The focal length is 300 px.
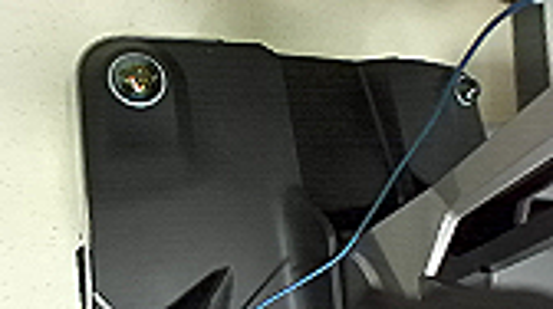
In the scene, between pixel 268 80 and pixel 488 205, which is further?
pixel 268 80

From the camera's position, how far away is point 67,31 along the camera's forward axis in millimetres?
541

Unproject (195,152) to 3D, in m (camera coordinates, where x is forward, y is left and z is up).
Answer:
(0.324, 0.087, 0.002)

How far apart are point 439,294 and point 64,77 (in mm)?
636

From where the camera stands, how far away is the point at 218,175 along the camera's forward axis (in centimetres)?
32.8

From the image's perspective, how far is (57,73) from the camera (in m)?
0.53

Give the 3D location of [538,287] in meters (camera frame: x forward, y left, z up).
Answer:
(0.207, -0.182, -0.093)

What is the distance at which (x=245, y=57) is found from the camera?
0.36 meters

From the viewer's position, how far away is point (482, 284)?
20.6 centimetres

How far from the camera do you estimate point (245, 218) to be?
32.6cm

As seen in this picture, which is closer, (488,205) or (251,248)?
(488,205)

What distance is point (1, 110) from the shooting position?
48.9 centimetres

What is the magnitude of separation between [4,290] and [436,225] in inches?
24.64

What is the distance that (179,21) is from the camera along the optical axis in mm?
633

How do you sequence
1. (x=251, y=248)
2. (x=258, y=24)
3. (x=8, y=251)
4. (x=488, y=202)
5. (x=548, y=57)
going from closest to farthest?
(x=488, y=202) → (x=251, y=248) → (x=8, y=251) → (x=258, y=24) → (x=548, y=57)

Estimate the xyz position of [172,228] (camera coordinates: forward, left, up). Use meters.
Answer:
(0.304, 0.105, -0.075)

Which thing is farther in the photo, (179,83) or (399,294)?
(179,83)

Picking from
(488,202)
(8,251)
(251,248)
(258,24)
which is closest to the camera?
(488,202)

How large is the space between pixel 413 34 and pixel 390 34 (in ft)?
0.34

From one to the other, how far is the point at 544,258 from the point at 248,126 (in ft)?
0.92

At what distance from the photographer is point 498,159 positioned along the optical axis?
0.706 ft

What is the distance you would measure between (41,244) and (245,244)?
0.40 m

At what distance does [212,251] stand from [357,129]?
0.29m
